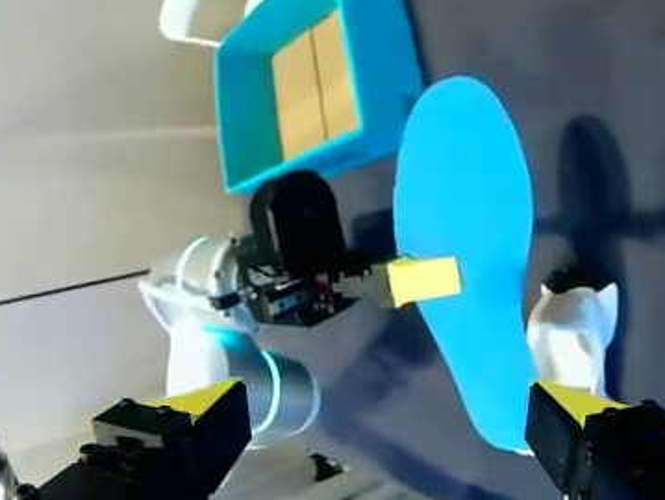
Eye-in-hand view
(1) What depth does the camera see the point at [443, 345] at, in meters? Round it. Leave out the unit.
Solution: 0.24
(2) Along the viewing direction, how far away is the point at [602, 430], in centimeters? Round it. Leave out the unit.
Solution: 7
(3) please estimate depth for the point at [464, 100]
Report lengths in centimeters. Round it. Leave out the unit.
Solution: 21
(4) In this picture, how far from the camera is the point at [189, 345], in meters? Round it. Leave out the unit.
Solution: 0.38
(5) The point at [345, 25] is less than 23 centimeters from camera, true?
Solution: no
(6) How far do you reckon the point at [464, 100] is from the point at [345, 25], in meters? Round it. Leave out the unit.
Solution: 0.28
